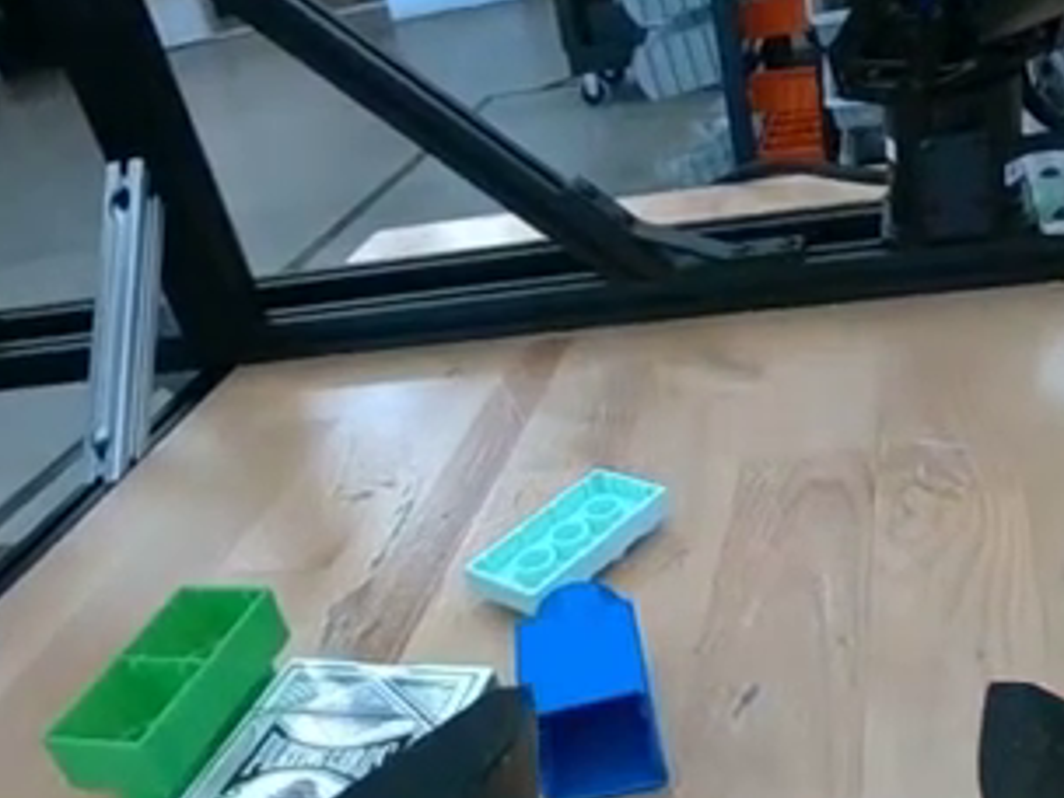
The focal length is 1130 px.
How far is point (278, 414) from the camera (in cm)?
51.1
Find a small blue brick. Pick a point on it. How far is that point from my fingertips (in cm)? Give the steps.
Where the fingertips would meet: pixel (756, 724), depth ≈ 10.9 cm
Small blue brick: pixel (582, 663), depth ≈ 27.6 cm
Ahead = object depth − fingertip depth = 27.6 − 10.9 = 16.7 cm
Right of the fingertips ≈ -2.6 cm
Down from the fingertips ≈ 1.3 cm
Straight-line distance = √(ahead² + right² + down²) = √(16.7² + (-2.6)² + 1.3²) = 17.0 cm
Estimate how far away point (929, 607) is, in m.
0.316
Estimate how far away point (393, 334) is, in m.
0.545
